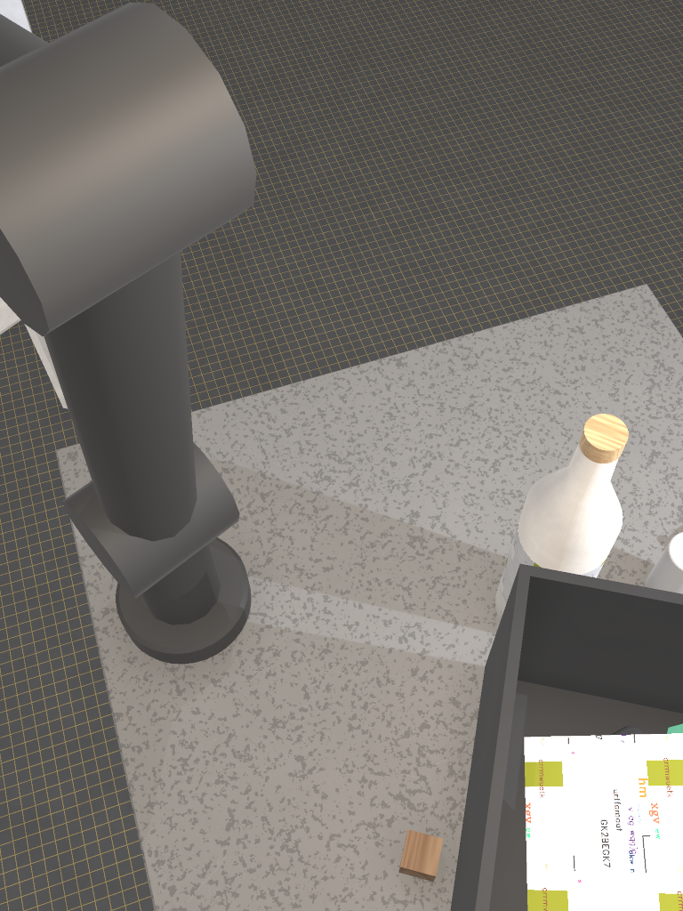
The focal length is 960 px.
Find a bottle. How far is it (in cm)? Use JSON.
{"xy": [571, 511], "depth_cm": 71.1}
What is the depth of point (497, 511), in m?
0.964
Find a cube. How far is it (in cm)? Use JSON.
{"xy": [421, 855], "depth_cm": 76.9}
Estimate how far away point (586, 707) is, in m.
0.856
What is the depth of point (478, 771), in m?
0.742
